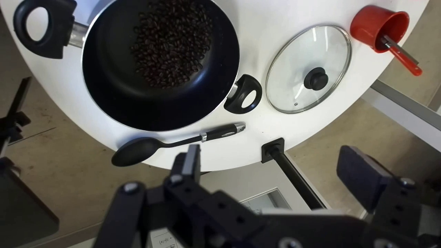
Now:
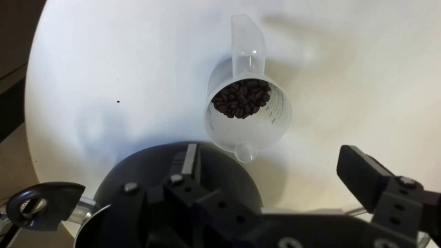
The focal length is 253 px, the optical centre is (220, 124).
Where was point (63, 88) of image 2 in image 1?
out of view
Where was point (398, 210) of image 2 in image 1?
on the gripper
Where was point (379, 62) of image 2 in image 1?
out of view
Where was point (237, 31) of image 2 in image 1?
out of view
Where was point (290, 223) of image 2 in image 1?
on the gripper
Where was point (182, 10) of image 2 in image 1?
out of view
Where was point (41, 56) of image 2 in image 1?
out of view
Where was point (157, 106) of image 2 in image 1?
out of view
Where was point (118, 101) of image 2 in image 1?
out of view
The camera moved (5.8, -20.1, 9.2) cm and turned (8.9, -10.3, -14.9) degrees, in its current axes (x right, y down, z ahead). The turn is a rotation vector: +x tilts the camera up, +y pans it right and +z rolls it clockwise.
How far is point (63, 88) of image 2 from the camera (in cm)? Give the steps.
In image 1: out of view, so can't triangulate
Estimated depth ≈ 29.8 cm
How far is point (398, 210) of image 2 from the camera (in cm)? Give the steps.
In image 1: it moves with the camera, so can't triangulate
Estimated depth ≈ 9.0 cm
